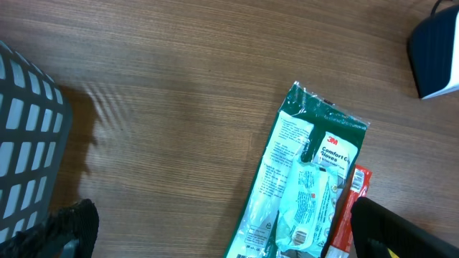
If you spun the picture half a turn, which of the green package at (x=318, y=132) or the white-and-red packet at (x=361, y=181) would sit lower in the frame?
the green package
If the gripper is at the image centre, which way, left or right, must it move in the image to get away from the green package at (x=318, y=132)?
left
